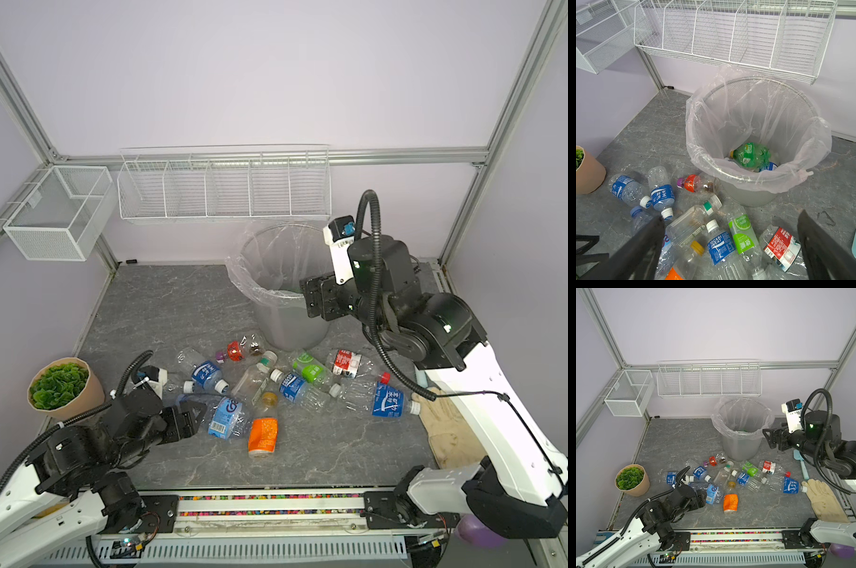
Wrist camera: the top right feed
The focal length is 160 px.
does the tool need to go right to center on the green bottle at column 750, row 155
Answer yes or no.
yes
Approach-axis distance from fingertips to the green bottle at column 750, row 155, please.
around 38.1 cm
